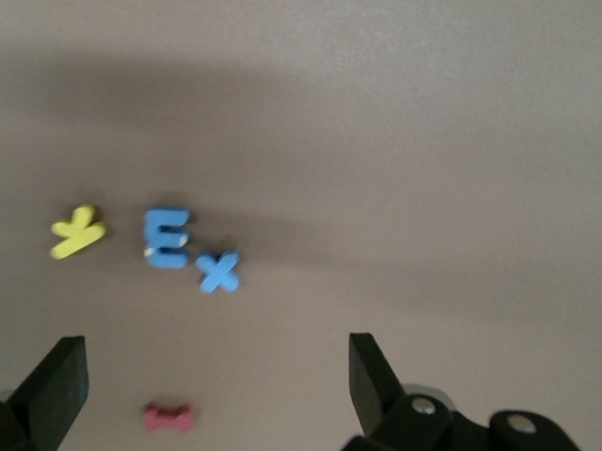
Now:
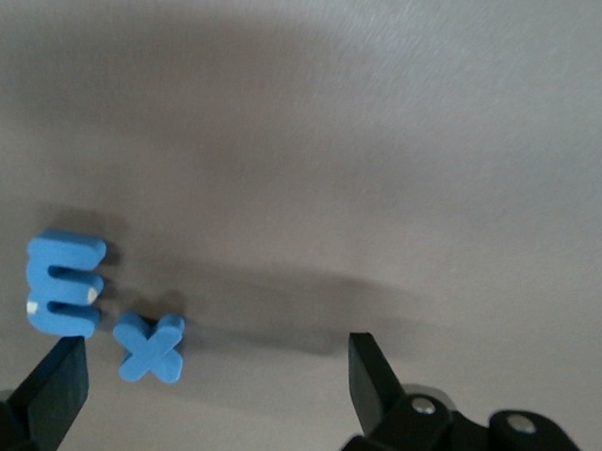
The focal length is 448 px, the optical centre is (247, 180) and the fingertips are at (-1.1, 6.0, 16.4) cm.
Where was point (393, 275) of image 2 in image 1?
[355, 213]
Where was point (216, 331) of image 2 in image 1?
[256, 257]
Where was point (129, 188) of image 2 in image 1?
[199, 177]
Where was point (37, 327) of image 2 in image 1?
[151, 263]
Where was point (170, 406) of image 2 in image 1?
[232, 308]
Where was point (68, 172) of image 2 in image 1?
[164, 170]
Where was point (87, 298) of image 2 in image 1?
[179, 243]
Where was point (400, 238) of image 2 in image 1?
[357, 190]
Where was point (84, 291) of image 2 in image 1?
[178, 239]
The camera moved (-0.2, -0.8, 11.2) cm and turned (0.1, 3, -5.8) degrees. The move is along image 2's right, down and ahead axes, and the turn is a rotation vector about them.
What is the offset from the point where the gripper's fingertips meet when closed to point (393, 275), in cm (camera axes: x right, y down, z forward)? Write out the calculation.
In image 1: (355, 213)
Lens distortion: small
Corrected for the turn = (355, 213) rotated by (-0.1, -3, 5.8) degrees = (327, 223)
Parallax in x = 327 - 393 = -66 px
Pixels from centre = 327 - 247 = 80 px
Depth = (focal length * move right - pixels from centre * move ahead) / parallax = (448 * (-0.2) - 80 * 11.2) / (-66) = (-89.6 - 896) / (-66) = -985.6 / (-66) = 14.9 cm
Right of the camera = (x - centre x) * depth / focal length = (393 - 247) * 14.9 / 448 = 4.9 cm
Down from the camera = (y - centre y) * depth / focal length = (275 - 180) * 14.9 / 448 = 3.2 cm
Offset = (right, down, depth) - fingertips = (4.9, 3.2, 14.9) - (-1.1, 6.0, 16.4) = (6.0, -2.8, -1.5) cm
If I closed now, would that point be between the fingertips? no
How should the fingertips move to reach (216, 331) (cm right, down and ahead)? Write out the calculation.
In image 1: (256, 257)
Lens distortion: small
Corrected for the turn = (256, 257) rotated by (-0.1, -3, 5.8) degrees = (225, 257)
Parallax in y = 257 - 331 = -74 px
Pixels from centre = 257 - 180 = 77 px
Depth = (focal length * move down - pixels from centre * move ahead) / parallax = (448 * (-0.8) - 77 * 11.2) / (-74) = (-358.4 - 862.4) / (-74) = -1220.8 / (-74) = 16.5 cm
Right of the camera = (x - centre x) * depth / focal length = (216 - 247) * 16.5 / 448 = -1.1 cm
Down from the camera = (y - centre y) * depth / focal length = (331 - 180) * 16.5 / 448 = 5.6 cm
Offset = (right, down, depth) - fingertips = (-1.1, 5.6, 16.5) - (-1.1, 6.0, 16.4) = (0.0, -0.4, 0.1) cm
If I closed now, would that point be between the fingertips? yes
